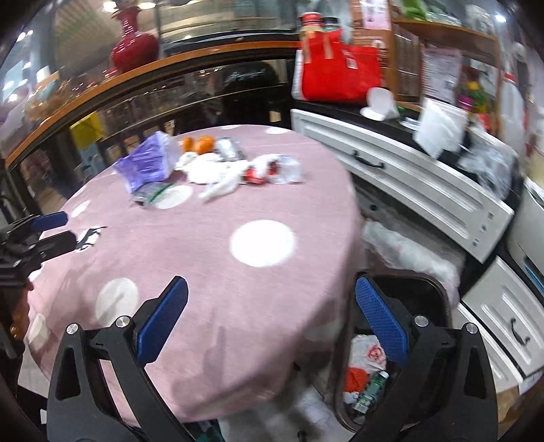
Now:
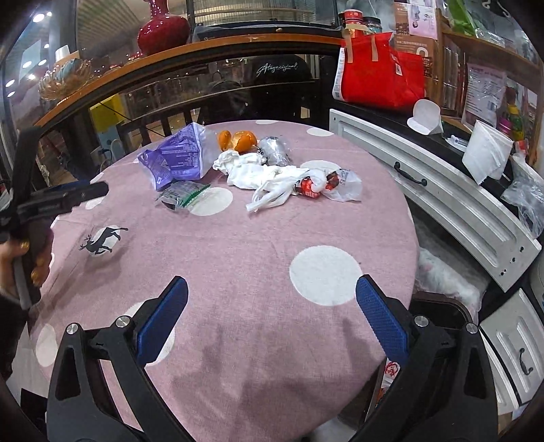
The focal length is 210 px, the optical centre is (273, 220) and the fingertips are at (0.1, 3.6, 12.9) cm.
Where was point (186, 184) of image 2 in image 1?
[154, 184]
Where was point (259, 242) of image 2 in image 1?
[210, 223]
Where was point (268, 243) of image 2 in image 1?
[217, 223]
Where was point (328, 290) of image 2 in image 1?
[263, 254]
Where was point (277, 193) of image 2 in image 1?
[225, 183]
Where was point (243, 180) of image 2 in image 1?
[200, 176]
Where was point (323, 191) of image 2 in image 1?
[266, 177]
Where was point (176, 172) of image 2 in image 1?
[145, 176]
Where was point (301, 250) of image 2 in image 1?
[243, 225]
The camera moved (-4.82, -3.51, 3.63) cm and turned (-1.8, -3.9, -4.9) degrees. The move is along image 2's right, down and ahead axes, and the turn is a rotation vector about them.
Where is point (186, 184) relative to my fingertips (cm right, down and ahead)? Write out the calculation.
Same point in image 1: (154, 184)
Lens distortion: too large to triangulate
Depth ≈ 29.8 cm
Right of the camera ≈ -13.2 cm
Down from the camera ≈ -5.6 cm
Offset = (right, down, depth) − fingertips = (-13.2, -5.6, 29.8) − (0.1, 3.6, 12.9) = (-13.3, -9.2, 16.9) cm
Is that point where the fingertips would close? no
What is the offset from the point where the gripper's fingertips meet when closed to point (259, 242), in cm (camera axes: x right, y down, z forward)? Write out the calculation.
Same point in image 1: (210, 223)
Lens distortion: too large to triangulate
Depth ≈ 22.7 cm
Right of the camera = (x − centre x) × depth / focal length = (259 − 273) × 22.7 / 210 = -1.5 cm
Down from the camera = (y − centre y) × depth / focal length = (242 − 220) × 22.7 / 210 = 2.4 cm
Offset = (right, down, depth) − fingertips = (-1.5, 2.4, 22.7) − (0.1, 3.6, 12.9) = (-1.6, -1.2, 9.8) cm
Is that point where the fingertips would close? no
